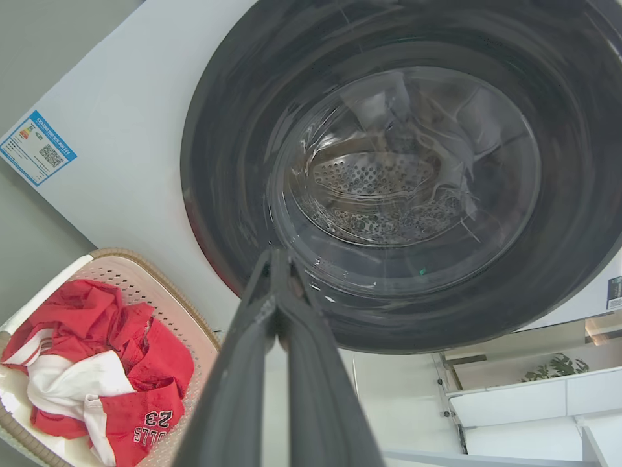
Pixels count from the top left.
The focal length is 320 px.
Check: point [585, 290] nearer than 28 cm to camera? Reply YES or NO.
NO
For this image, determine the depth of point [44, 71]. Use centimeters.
50 cm
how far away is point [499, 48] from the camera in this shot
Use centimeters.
28 cm
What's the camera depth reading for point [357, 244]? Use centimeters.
47 cm
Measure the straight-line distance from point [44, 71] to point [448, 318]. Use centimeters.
77 cm
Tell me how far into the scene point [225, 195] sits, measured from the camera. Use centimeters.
37 cm
